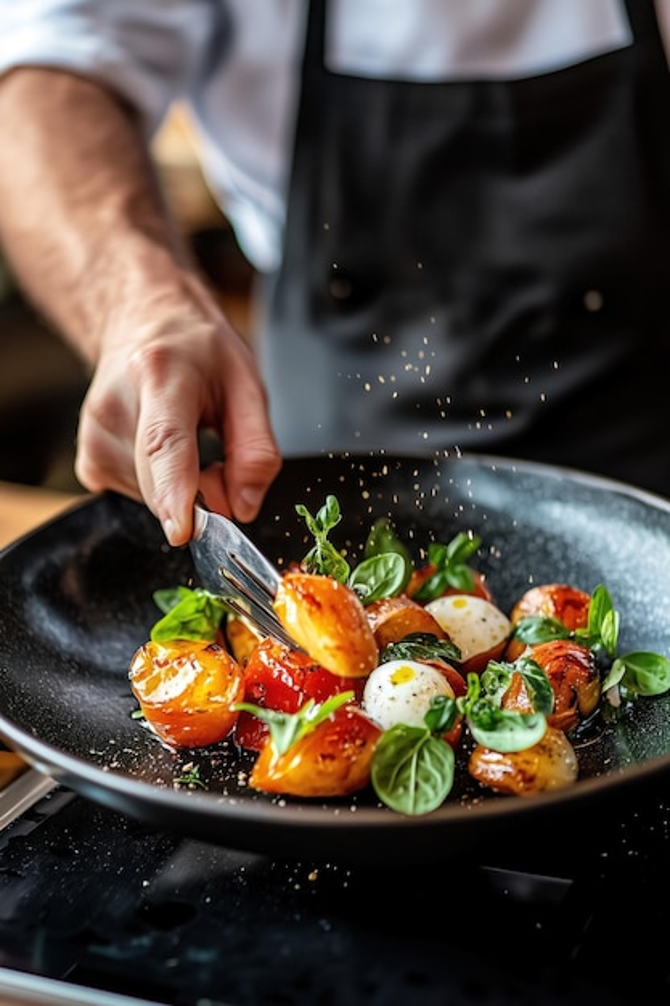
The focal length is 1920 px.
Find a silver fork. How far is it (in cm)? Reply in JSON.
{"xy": [236, 571], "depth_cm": 78.8}
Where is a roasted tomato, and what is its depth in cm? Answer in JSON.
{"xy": [322, 759], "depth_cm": 68.4}
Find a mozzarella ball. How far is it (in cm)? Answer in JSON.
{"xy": [402, 693], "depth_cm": 72.8}
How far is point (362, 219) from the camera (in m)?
1.11
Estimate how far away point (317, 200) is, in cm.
111.8
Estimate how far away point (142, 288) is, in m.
0.93
